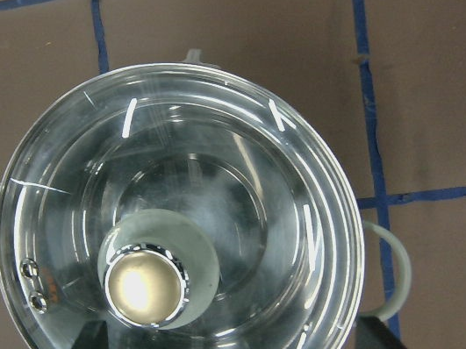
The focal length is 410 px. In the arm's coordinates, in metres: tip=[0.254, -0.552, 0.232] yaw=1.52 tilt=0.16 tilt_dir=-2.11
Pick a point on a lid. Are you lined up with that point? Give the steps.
Lid: at (283, 305)
Spot straight below the gripper: (245, 245)
Error right in the picture ≈ 0.029 m
Error up in the picture ≈ -0.041 m
Picture right, in the arm's axes = (cos(yaw), sin(yaw)) = (cos(1.52), sin(1.52)) = (0.051, 0.999)
Picture up, in the arm's axes = (-sin(yaw), cos(yaw)) = (-0.999, 0.051)
Move = error right × picture right + error up × picture up = 0.029 × (0.051, 0.999) + (-0.041) × (-0.999, 0.051) = (0.042, 0.027) m
Target = tip + move = (0.254, -0.552) + (0.042, 0.027) = (0.296, -0.525) m
Length of the move = √(0.042² + 0.027²) = 0.050 m
Lined up (within 0.02 m)? 0.050 ≥ 0.02, so no
